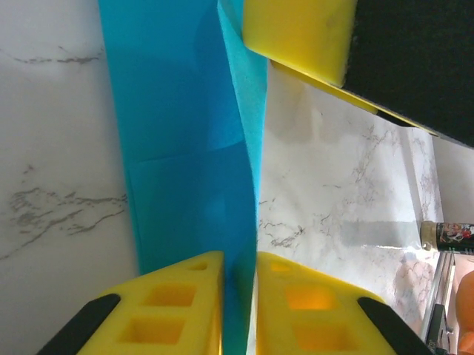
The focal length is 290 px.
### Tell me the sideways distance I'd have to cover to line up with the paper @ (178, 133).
Left 20 millimeters.

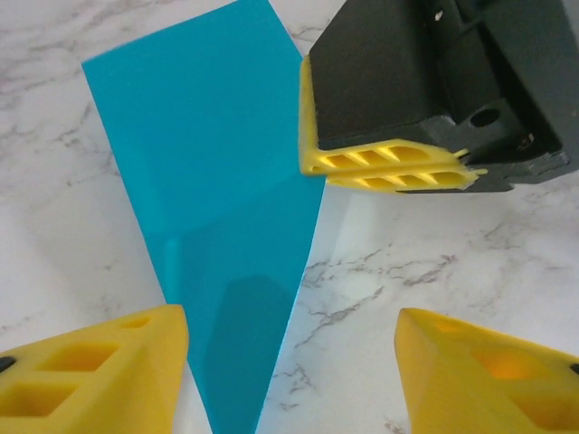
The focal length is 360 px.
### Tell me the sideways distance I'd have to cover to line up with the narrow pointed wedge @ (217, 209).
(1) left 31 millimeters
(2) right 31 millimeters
1

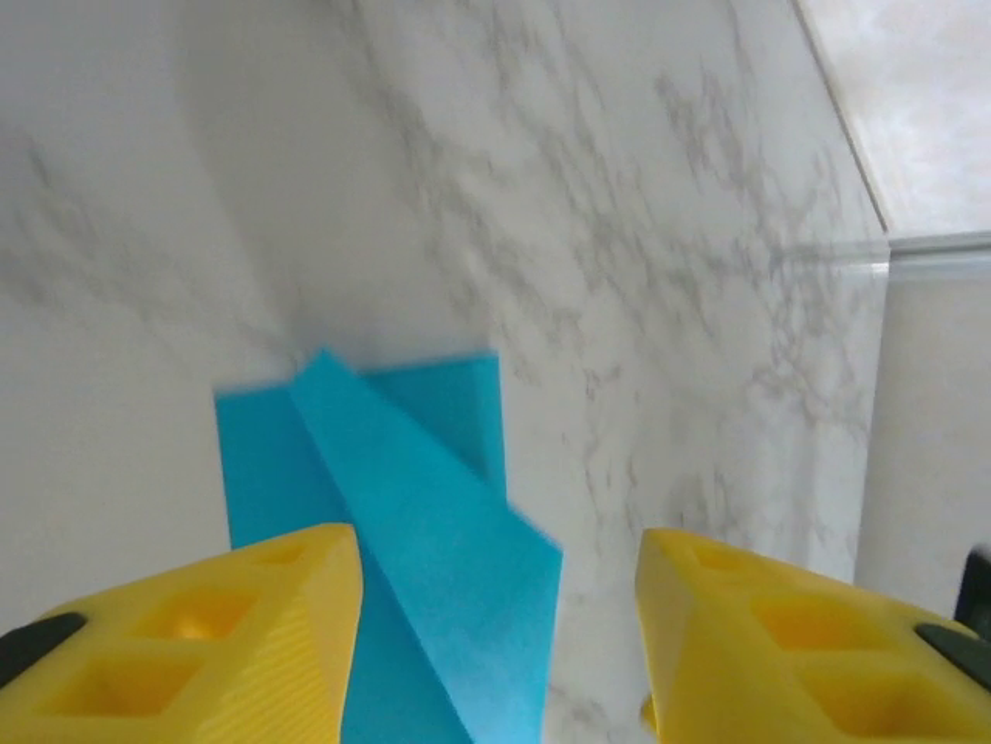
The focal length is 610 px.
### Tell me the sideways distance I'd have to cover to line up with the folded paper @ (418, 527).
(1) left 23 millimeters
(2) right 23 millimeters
1

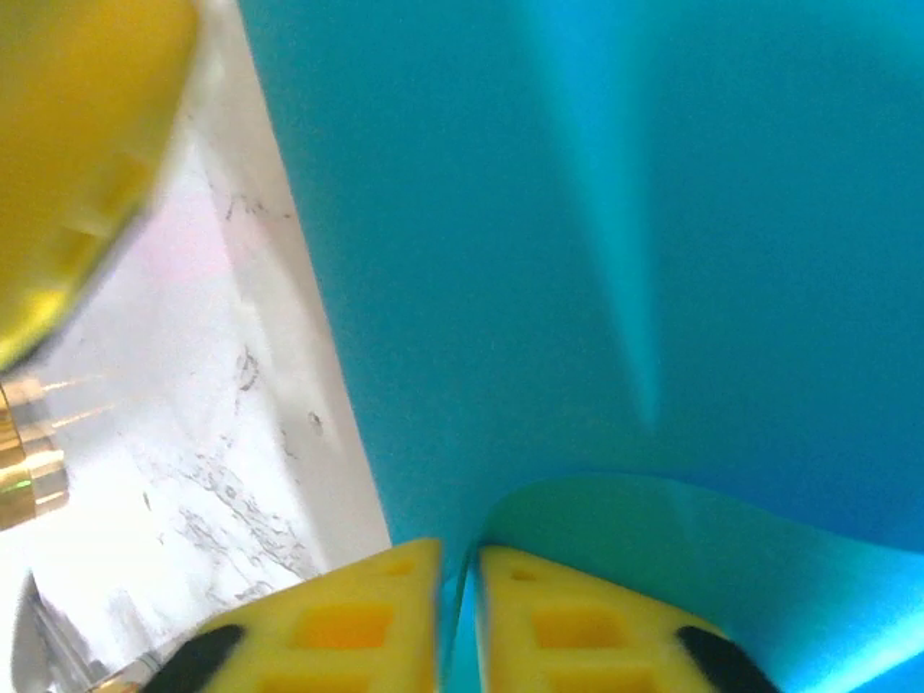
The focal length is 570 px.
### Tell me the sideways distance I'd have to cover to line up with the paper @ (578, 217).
Right 13 millimeters.

